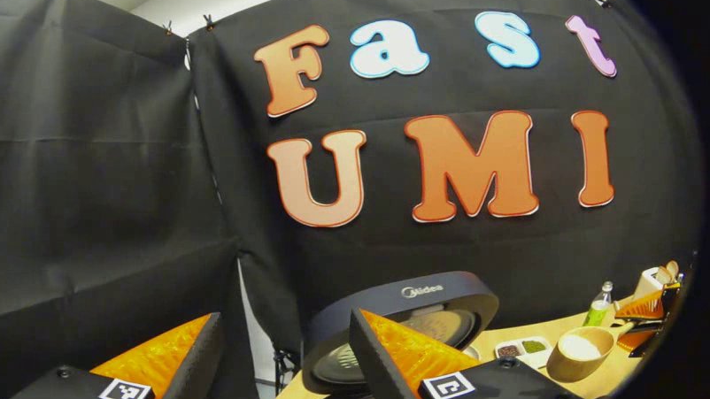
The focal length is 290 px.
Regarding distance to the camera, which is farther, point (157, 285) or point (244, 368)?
point (244, 368)

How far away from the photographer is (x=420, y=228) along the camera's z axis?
2.571ft

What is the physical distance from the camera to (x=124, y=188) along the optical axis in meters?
0.56

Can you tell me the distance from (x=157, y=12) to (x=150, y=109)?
41.76 inches

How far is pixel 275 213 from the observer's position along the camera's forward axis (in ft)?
3.34

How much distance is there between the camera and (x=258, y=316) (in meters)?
1.11

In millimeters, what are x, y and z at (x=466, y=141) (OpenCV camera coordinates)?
(312, -171, 714)

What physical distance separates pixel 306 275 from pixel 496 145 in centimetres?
79.2

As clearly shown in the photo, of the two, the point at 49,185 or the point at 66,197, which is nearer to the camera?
the point at 49,185

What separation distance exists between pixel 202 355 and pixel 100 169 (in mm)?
702

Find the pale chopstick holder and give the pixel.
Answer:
[652,283]

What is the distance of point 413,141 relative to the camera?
0.76 metres

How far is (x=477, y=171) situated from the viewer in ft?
2.34

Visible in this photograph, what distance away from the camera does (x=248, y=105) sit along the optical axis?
94.2 cm

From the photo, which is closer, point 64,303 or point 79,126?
point 64,303

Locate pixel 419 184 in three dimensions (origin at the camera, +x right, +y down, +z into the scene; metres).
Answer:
(0.180, -0.046, 0.774)

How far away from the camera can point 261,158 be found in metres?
0.97

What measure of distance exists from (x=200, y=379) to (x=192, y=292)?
0.84 metres
